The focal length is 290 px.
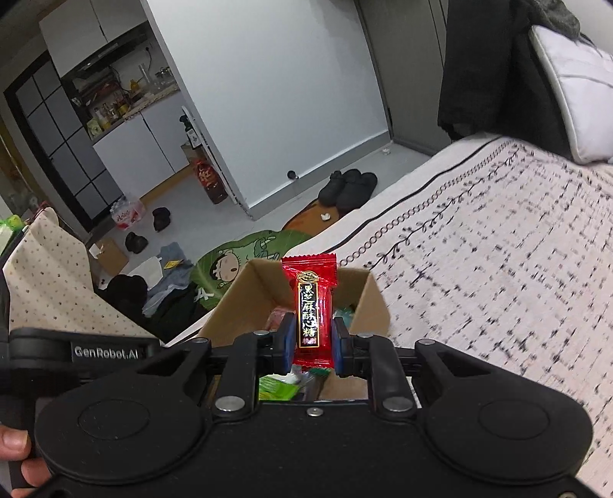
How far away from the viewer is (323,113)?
1.28 metres

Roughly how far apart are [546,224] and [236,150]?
118.4cm

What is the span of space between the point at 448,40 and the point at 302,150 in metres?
0.97

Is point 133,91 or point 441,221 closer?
point 441,221

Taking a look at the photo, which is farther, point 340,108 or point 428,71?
point 340,108

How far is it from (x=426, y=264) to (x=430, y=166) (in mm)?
221

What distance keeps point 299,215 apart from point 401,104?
2.613 feet

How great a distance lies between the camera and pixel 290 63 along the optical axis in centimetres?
107.4

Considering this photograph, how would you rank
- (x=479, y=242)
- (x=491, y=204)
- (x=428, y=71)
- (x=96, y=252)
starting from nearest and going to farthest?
1. (x=479, y=242)
2. (x=491, y=204)
3. (x=428, y=71)
4. (x=96, y=252)

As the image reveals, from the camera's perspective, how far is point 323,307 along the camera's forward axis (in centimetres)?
14.2

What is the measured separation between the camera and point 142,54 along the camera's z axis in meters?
1.79

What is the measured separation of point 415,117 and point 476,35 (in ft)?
3.21

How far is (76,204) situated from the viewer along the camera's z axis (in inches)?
83.44

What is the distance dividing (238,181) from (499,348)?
123.7 centimetres

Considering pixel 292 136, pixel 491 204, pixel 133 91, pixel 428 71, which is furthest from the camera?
pixel 133 91

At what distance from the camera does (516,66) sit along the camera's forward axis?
33.5 centimetres

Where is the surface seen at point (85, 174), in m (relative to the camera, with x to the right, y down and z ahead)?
(-2.235, -0.761, 2.061)

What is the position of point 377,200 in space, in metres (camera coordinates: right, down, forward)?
(0.102, -0.084, 0.451)

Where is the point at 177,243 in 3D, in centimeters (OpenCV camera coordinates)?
(-76.3, -4.7, 147.5)

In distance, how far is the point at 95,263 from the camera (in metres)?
1.43

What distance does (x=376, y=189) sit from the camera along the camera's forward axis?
1275 mm

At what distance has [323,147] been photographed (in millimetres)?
1379

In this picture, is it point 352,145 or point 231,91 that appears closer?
point 231,91
